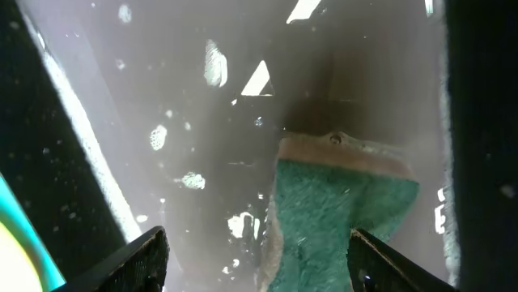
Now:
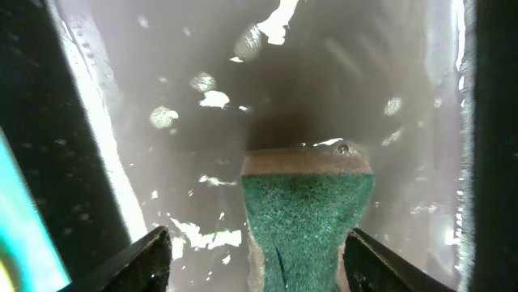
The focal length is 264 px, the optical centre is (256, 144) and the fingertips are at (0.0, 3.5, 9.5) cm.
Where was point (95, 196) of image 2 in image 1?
[82, 197]
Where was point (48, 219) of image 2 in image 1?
[34, 219]
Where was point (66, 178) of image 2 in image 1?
[52, 182]
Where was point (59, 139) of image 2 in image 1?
[44, 148]
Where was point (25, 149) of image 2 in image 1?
[9, 160]
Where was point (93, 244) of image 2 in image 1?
[83, 239]
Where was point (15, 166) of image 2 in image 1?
[1, 175]
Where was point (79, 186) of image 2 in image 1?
[65, 189]
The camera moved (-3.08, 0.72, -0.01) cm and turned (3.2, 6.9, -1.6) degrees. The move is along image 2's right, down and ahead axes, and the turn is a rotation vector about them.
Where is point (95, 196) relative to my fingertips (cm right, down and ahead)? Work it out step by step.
Same point in image 1: (82, 197)
Lens distortion: small
Without the rotation = (82, 197) rotated by (-3.2, -6.9, 1.6) degrees = (28, 213)
Shift in x = 28 − 95 = -67 px
Pixels from centre = 28 − 256 = -228 px
Depth = (focal length × move right − pixels from centre × move ahead) ÷ shift = (264 × (-3.08) − (-228) × (-0.01)) ÷ (-67) = (-813.12 − 2.28) ÷ (-67) = -815.4 ÷ (-67) = 12.2 cm
Right of the camera ≈ -7.6 cm
Down from the camera ≈ 2.4 cm
From the fingertips = (right, down, depth) − fingertips = (-7.6, 2.4, 12.2) − (0.0, 3.5, 9.5) = (-7.6, -1.1, 2.7) cm
Is that point where the fingertips would close? no
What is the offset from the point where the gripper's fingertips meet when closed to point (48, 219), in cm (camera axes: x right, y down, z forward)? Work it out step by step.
Same point in image 1: (34, 219)
Lens distortion: small
Without the rotation = (34, 219) rotated by (-3.2, -6.9, 1.6) degrees = (-34, 238)
Shift in x = -34 − 48 = -82 px
Pixels from centre = -34 − 256 = -290 px
Depth = (focal length × move right − pixels from centre × move ahead) ÷ shift = (264 × (-3.08) − (-290) × (-0.01)) ÷ (-82) = (-813.12 − 2.9) ÷ (-82) = -816.02 ÷ (-82) = 10.0 cm
Right of the camera ≈ -8.0 cm
Down from the camera ≈ 2.8 cm
From the fingertips = (right, down, depth) − fingertips = (-8.0, 2.8, 10.0) − (0.0, 3.5, 9.5) = (-8.0, -0.7, 0.5) cm
Is that point where the fingertips would close? no
